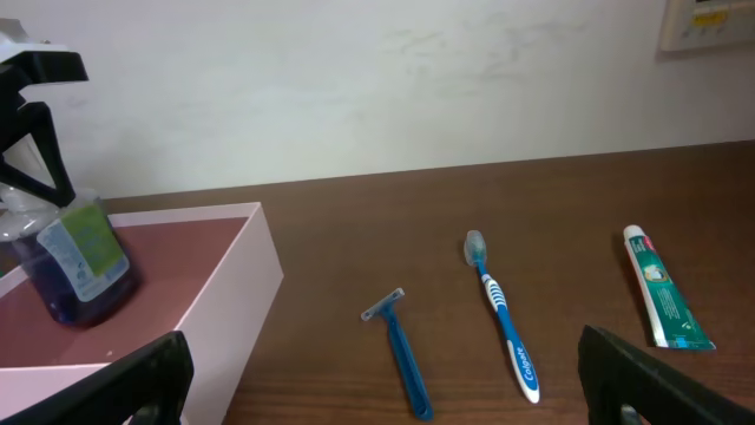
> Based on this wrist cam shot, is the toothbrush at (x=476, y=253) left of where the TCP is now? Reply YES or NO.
NO
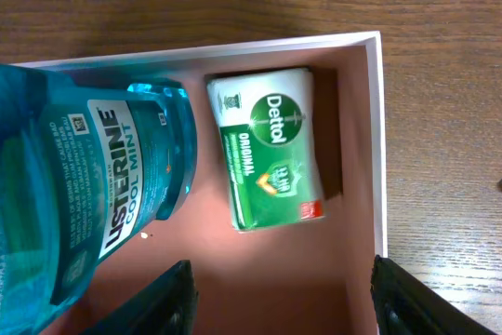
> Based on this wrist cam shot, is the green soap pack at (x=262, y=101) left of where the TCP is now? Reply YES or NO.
YES
